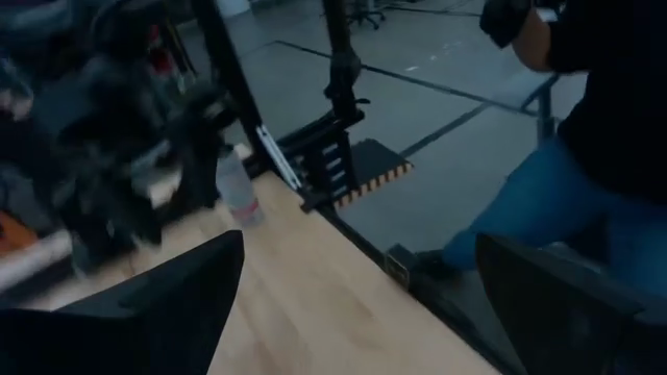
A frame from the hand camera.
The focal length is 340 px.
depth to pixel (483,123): 237 centimeters
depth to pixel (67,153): 29 centimeters
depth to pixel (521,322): 9 centimeters
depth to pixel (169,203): 70 centimeters
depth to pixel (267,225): 64 centimeters
